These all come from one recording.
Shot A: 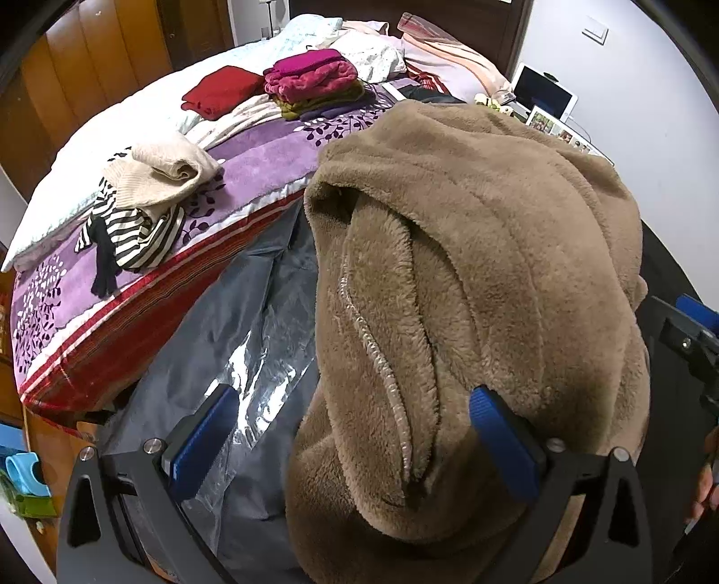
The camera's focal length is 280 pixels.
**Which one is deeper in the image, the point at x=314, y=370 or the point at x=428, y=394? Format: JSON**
{"answer": "point at x=314, y=370"}

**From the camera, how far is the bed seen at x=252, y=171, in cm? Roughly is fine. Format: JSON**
{"answer_cm": 59}

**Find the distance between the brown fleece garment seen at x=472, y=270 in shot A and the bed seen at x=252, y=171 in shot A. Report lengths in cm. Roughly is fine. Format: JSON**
{"answer_cm": 67}

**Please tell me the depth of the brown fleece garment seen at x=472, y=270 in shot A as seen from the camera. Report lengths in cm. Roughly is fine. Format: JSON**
{"answer_cm": 9}

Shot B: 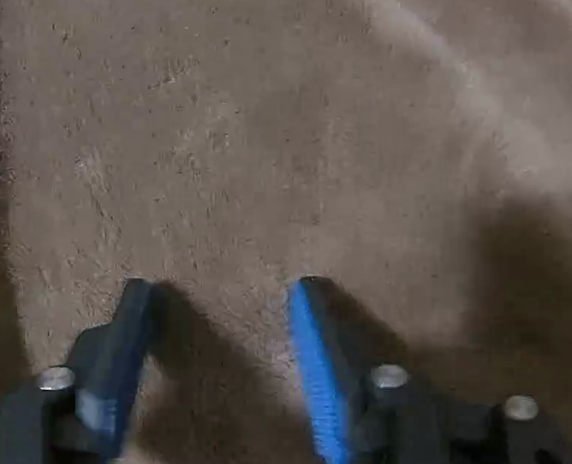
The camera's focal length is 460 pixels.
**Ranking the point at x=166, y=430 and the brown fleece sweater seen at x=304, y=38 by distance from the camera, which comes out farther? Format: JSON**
{"answer": "brown fleece sweater seen at x=304, y=38"}

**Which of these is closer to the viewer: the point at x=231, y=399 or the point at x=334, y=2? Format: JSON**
{"answer": "point at x=231, y=399"}

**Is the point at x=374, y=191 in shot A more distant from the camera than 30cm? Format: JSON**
{"answer": false}

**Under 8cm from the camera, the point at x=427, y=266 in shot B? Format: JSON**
{"answer": false}

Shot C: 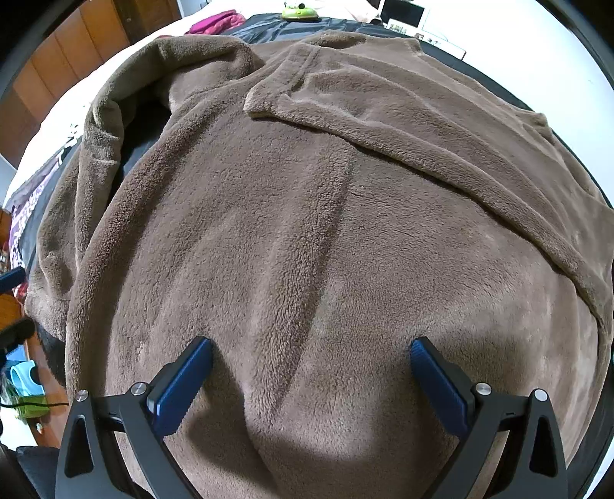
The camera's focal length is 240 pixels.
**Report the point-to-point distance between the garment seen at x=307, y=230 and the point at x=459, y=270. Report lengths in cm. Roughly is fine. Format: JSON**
{"answer_cm": 9}

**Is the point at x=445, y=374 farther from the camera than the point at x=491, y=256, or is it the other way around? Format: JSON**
{"answer": "point at x=491, y=256"}

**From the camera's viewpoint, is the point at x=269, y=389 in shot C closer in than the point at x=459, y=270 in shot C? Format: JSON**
{"answer": true}

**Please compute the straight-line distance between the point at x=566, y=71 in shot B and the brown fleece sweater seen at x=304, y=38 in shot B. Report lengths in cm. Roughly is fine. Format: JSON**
{"answer_cm": 10}

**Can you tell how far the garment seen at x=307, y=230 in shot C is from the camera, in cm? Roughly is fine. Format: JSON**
{"answer_cm": 13}

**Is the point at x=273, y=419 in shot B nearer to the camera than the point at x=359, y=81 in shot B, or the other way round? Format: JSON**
{"answer": "point at x=273, y=419 in shot B"}

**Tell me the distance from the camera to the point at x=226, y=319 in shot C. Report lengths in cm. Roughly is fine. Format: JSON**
{"answer_cm": 11}

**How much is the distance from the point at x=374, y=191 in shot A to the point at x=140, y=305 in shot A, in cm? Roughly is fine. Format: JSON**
{"answer_cm": 69}

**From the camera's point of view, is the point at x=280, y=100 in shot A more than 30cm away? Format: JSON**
{"answer": true}

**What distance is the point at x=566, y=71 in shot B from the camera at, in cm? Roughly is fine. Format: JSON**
{"answer_cm": 15}

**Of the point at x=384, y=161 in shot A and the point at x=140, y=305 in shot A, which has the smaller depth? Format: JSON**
{"answer": "point at x=384, y=161 in shot A"}

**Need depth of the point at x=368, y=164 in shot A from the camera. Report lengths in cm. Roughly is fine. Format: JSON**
{"answer_cm": 14}

